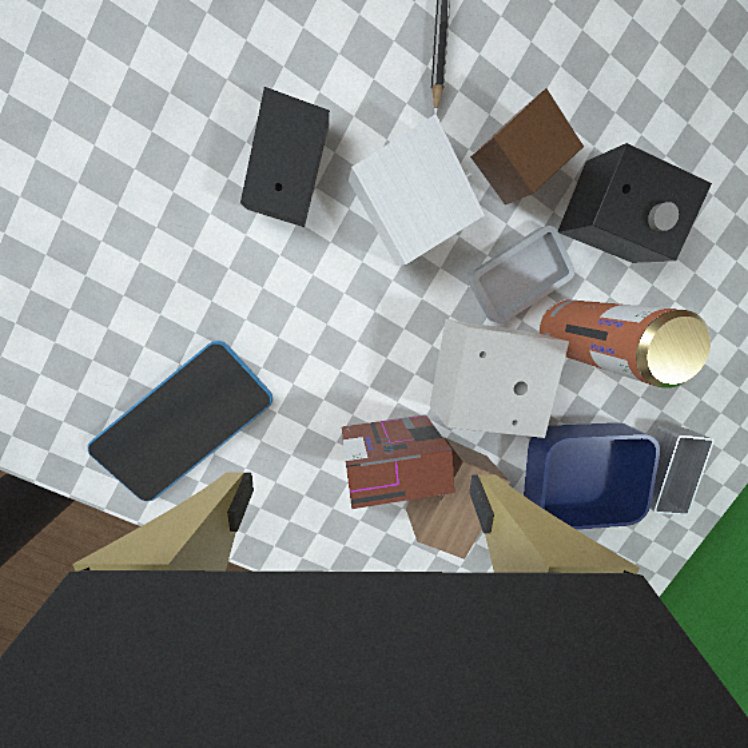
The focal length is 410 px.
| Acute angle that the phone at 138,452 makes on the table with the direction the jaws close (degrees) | 39 |
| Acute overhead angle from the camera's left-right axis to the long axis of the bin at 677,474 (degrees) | 81 |
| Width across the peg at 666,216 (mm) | 21 |
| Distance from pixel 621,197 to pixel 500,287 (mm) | 113 |
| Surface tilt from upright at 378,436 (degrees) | 0 |
